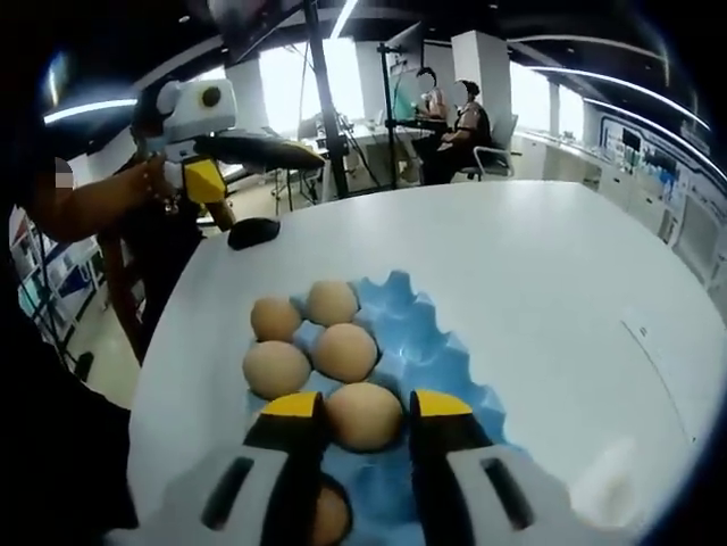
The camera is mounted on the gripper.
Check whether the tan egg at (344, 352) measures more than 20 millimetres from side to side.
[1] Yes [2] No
[1]
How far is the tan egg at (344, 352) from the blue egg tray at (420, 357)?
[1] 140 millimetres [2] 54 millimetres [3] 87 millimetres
[2]
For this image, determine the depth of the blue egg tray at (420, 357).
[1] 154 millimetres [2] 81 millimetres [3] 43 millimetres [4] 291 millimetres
[1]
